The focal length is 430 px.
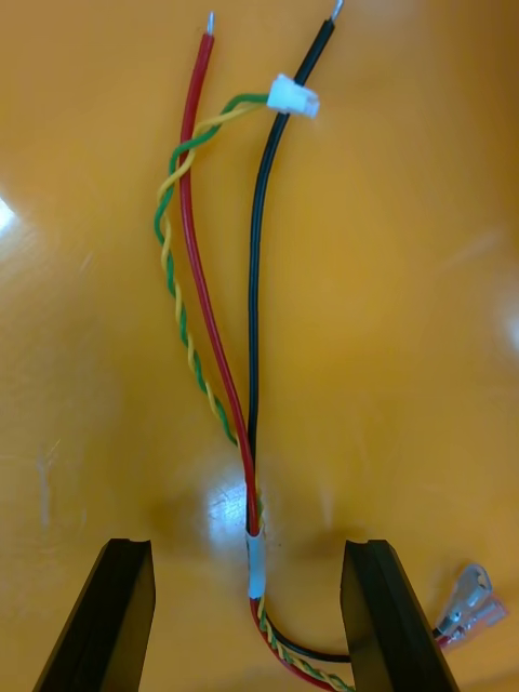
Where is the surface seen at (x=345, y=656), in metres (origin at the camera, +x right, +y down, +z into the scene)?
(0.028, 0.093, 0.126)

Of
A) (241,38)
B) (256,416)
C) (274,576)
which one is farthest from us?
(274,576)

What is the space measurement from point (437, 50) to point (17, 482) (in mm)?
123

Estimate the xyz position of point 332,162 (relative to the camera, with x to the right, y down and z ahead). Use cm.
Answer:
(1.4, -3.2, 7.4)

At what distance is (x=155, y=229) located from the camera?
78 mm

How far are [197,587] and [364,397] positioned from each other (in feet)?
0.236

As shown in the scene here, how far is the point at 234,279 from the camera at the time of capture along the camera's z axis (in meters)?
0.082

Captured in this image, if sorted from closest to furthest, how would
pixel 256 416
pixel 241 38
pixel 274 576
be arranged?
pixel 241 38 < pixel 256 416 < pixel 274 576

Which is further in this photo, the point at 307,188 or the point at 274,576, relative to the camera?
the point at 274,576

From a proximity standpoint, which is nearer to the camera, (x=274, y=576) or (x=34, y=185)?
(x=34, y=185)

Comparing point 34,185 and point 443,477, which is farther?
point 443,477

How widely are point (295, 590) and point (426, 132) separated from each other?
0.114m

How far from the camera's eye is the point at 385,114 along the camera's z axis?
0.232ft

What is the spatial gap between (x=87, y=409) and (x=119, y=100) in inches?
2.41

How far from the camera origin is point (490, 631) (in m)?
0.120

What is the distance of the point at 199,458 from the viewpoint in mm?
99

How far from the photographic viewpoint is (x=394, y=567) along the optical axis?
89 millimetres

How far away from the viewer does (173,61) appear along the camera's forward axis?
0.068 metres

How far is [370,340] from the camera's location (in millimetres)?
87

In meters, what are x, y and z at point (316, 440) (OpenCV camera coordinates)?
(0.015, 0.021, 0.097)

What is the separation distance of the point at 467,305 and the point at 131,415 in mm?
74

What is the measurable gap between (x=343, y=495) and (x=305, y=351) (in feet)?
0.130

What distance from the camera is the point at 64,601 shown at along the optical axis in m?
0.119
